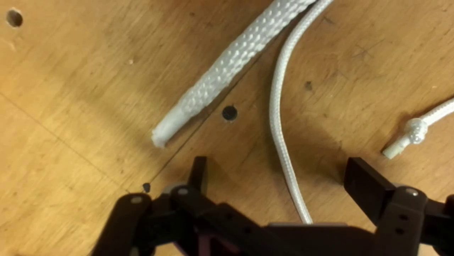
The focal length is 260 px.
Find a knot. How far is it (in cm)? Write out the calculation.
Pixel: (416, 126)
Edge pixels: (411, 142), (420, 118)
Apparent size = √((420 − 411)² + (142 − 118)²) = 26 px
Real size ≈ 1.5 cm
Distance = focal length × real size / apparent size = 260 × 1.5 / 26 = 15.0 cm
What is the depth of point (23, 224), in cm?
17.0
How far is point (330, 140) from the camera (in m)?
0.160
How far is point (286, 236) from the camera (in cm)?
8.9
